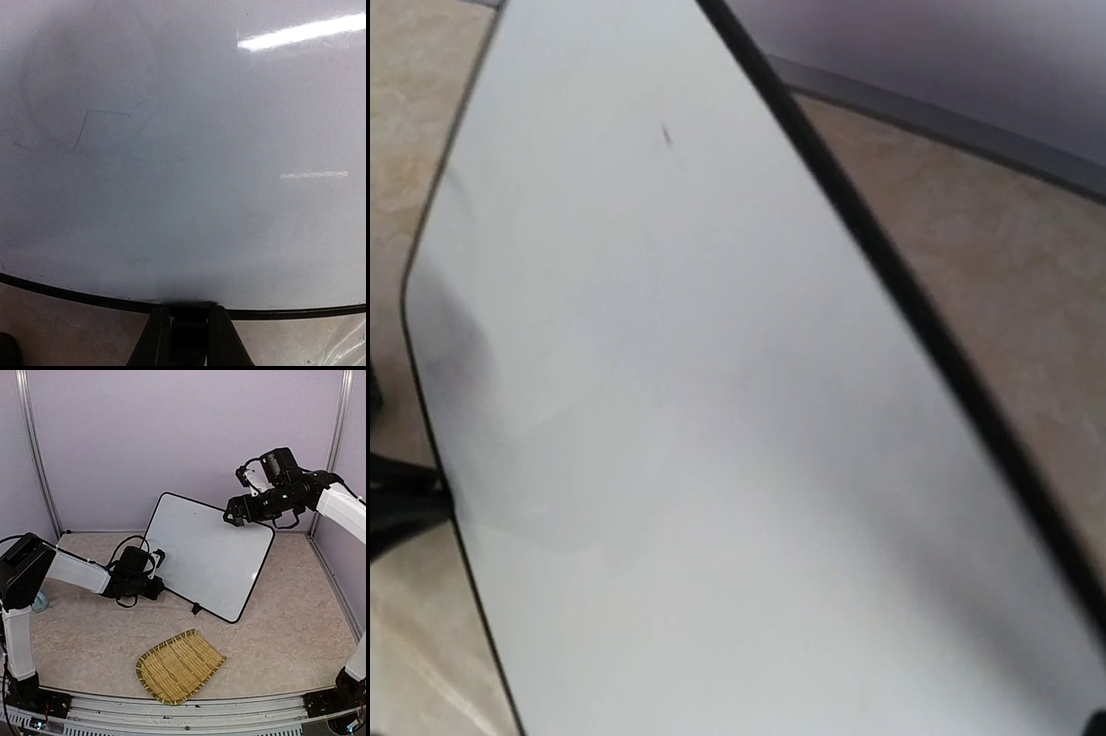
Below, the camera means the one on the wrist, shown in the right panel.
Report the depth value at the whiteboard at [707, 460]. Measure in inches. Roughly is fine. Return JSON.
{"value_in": 8}
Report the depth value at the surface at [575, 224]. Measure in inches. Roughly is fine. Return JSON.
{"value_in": 10}
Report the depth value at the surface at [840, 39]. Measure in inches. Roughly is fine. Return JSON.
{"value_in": 19}
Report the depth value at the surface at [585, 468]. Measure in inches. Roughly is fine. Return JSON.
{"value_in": 10}
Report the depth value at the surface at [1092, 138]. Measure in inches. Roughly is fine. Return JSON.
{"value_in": 17}
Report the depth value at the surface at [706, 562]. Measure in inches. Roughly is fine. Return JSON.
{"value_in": 8}
